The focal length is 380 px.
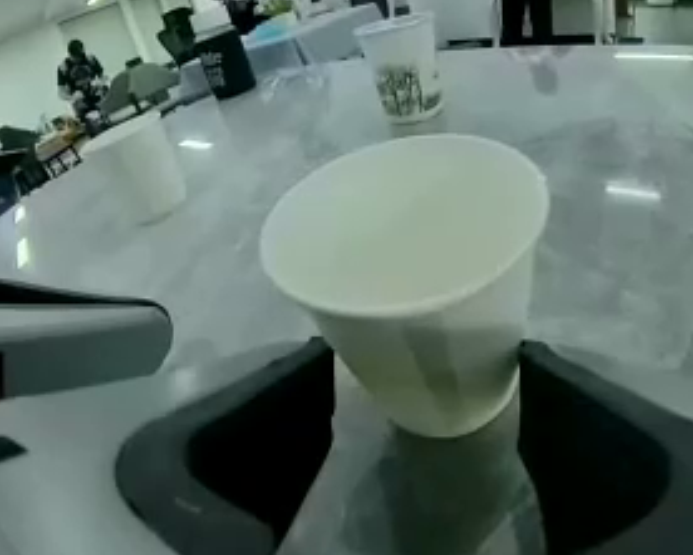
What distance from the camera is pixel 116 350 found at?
5.52 inches

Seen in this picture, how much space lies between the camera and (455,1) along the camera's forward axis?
2.828m

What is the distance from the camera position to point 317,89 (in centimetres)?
50.1

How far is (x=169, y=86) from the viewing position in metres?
2.818

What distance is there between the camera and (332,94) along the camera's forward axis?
0.454 m

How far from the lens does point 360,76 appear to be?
48.9 centimetres

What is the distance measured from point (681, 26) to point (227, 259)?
4467 mm

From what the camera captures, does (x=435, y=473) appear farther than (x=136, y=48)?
No

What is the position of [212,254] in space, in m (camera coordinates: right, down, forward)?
(-0.087, -0.012, 0.250)

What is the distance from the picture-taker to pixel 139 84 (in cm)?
265.5

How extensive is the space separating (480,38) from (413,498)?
3849 millimetres

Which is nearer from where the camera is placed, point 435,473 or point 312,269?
point 312,269

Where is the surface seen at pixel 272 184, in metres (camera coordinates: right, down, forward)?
(-0.060, -0.071, 0.299)

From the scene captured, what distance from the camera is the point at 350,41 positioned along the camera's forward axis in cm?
138.3

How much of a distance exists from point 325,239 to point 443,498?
0.280ft

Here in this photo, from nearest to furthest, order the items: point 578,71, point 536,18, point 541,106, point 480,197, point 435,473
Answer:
point 480,197 < point 435,473 < point 541,106 < point 578,71 < point 536,18

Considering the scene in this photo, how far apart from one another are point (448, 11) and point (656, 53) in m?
3.575

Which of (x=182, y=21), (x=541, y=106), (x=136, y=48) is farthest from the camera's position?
(x=136, y=48)

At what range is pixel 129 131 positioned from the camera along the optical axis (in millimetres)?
273

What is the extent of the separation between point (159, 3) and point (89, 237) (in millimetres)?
7337

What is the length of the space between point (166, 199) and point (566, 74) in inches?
15.55

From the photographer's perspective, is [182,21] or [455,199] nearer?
[455,199]

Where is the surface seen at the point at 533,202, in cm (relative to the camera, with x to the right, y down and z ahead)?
(4.2, -1.5, 7.7)
